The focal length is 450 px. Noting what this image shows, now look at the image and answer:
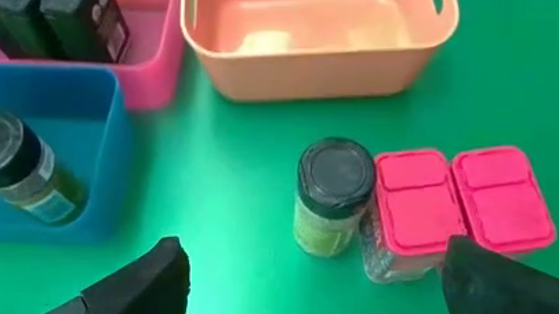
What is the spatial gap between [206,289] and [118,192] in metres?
0.103

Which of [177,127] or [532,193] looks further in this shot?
[177,127]

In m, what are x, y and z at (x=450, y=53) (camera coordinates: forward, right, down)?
(0.432, 0.162, -0.098)

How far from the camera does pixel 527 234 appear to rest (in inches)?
10.23

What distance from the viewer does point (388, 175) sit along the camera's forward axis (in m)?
0.279

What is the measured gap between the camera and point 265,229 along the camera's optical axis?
0.351 m

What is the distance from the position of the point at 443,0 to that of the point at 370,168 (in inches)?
7.47

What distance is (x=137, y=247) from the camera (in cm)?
34.4

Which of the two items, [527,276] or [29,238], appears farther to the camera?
[29,238]

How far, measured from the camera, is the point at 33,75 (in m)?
0.344

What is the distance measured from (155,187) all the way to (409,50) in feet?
0.739

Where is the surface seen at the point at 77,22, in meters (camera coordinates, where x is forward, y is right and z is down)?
(0.349, -0.156, -0.104)

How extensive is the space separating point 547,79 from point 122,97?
1.233 feet

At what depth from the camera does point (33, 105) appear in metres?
0.377

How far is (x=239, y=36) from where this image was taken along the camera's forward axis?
1.429 feet

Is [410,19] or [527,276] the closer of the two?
[527,276]

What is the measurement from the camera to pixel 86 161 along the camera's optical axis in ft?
1.235

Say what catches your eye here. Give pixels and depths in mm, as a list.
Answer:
- dark round jar [331,193]: 247 mm
